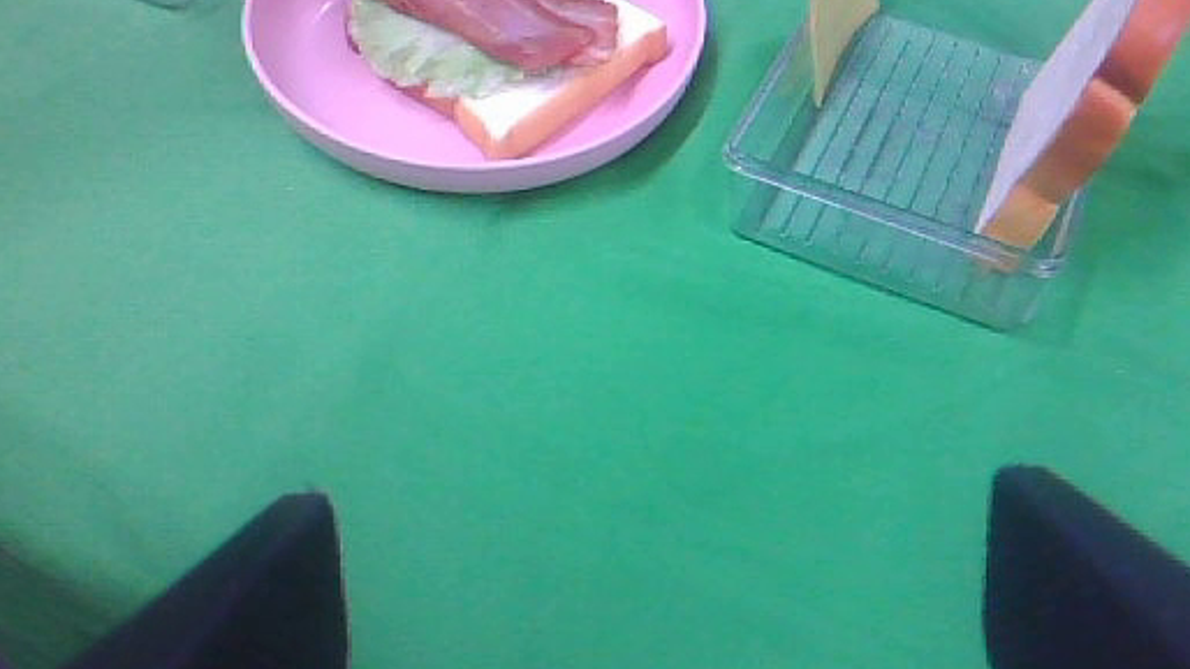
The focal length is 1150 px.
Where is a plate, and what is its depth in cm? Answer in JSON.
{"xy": [357, 116], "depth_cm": 50.5}
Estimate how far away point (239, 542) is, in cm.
10.3
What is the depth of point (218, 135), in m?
0.502
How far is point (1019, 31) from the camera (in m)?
0.575
